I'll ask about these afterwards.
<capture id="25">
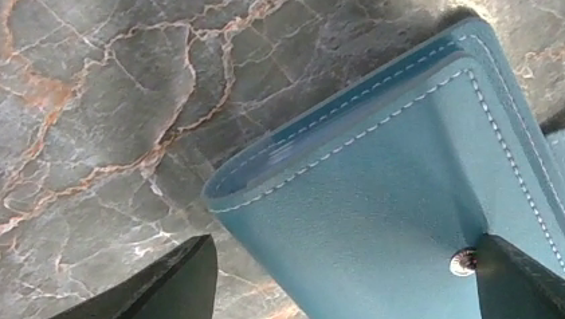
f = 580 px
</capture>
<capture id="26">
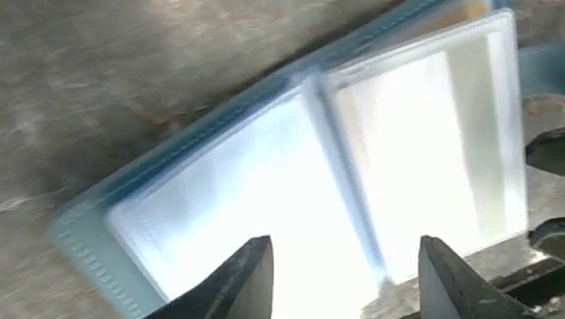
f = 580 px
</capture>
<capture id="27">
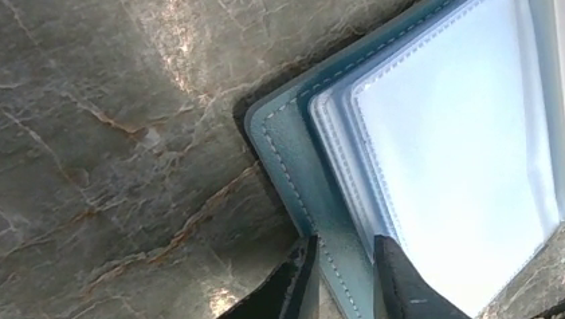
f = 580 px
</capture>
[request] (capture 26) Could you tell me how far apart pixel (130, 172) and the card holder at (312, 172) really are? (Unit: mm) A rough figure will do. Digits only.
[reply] 52
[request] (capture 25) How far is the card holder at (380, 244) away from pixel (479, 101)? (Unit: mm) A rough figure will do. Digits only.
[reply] 41
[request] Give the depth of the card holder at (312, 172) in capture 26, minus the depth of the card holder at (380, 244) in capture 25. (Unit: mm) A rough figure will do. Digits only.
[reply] 39
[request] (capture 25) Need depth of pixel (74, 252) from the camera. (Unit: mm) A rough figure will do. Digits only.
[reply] 163
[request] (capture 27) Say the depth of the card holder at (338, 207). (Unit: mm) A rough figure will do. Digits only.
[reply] 146
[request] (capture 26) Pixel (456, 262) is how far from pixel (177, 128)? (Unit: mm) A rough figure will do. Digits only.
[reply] 84
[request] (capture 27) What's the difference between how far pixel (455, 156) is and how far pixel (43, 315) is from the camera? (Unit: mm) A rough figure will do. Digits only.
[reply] 27
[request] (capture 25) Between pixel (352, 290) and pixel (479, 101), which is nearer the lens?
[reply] pixel (479, 101)
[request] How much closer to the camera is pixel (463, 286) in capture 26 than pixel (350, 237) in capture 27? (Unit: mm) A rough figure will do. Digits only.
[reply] 49
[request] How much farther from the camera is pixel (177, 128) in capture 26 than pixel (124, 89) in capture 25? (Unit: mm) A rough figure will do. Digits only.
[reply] 23
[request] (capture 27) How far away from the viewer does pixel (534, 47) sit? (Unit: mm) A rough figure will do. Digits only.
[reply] 155
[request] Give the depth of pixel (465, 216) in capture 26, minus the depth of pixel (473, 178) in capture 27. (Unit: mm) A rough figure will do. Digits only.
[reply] 45
